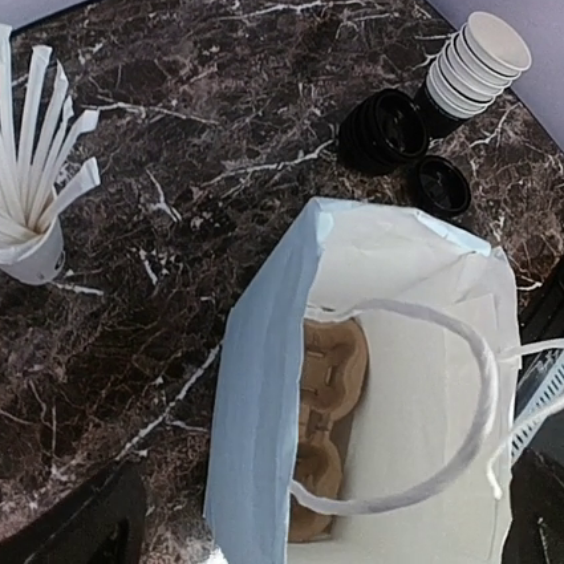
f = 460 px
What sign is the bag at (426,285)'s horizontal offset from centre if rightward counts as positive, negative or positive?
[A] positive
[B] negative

A

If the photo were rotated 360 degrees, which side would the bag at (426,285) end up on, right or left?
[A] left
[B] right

B

